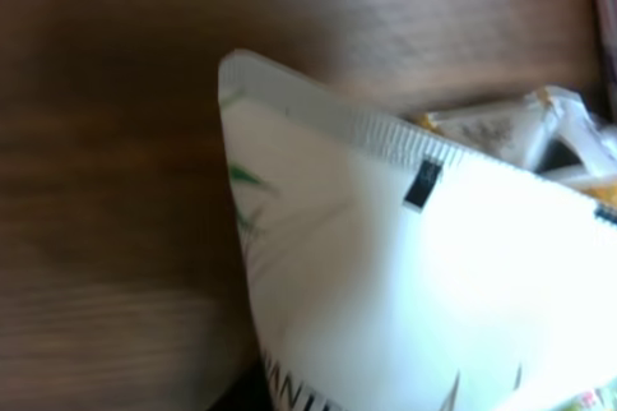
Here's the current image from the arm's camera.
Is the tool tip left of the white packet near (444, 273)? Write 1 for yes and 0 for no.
1

